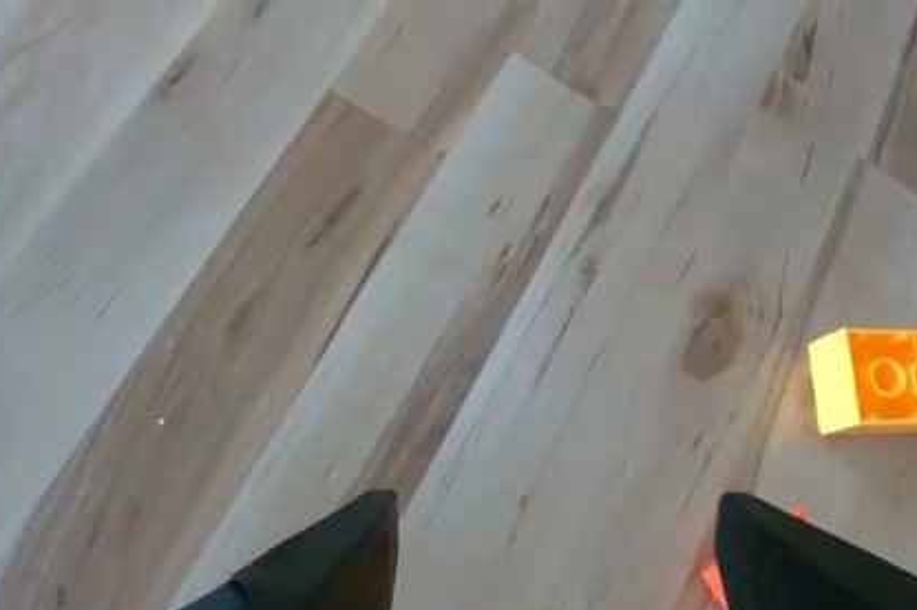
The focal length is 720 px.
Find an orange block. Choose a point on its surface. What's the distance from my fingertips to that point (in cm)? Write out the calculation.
Where the fingertips would meet: at (570, 530), depth: about 11.0 cm
Orange block: at (904, 379), depth: about 23.1 cm
Ahead = object depth - fingertip depth = 23.1 - 11.0 = 12.1 cm
Right of the fingertips: about 12.0 cm
Down from the fingertips: about -2.7 cm
Distance = sqrt(ahead^2 + right^2 + down^2) = sqrt(12.1^2 + 12.0^2 + (-2.7)^2) = 17.3 cm
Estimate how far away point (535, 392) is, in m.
0.227
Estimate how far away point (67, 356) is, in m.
0.200
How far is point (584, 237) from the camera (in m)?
0.242
